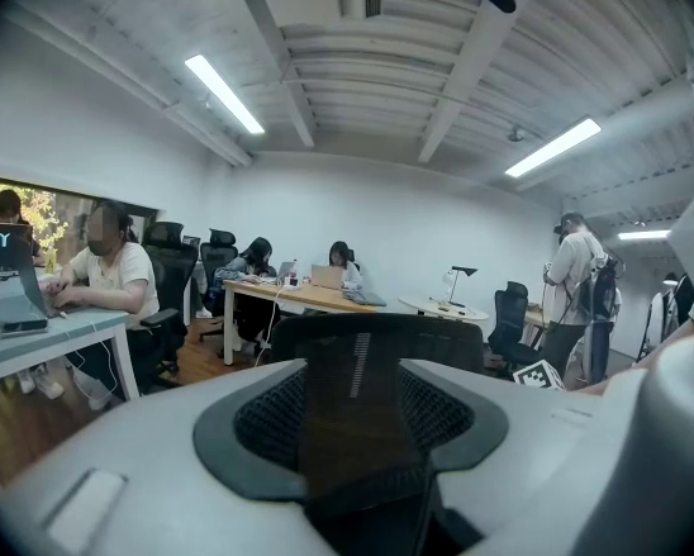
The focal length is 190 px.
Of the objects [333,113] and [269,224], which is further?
[269,224]

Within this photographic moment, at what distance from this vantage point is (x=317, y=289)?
1.652 m

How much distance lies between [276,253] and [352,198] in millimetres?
1376

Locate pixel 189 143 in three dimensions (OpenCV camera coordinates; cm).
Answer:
(-239.2, -199.6, 201.5)

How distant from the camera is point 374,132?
90.82 inches

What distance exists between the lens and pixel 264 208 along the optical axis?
2.691 metres

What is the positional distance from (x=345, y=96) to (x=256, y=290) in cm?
230.0

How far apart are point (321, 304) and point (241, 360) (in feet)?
3.318

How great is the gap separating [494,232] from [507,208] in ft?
1.612

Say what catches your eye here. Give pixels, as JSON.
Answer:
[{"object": "person", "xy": [576, 288]}]

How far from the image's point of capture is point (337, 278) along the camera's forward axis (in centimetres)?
177.7

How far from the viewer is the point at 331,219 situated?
262.4 centimetres

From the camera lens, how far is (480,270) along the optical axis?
249.8 cm

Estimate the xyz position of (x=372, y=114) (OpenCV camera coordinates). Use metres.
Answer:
(0.322, -2.062, 1.941)

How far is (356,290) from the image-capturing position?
5.501 ft

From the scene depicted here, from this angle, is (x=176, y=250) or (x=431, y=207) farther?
(x=431, y=207)

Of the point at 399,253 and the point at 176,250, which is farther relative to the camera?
the point at 399,253

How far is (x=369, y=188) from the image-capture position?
254.2 centimetres
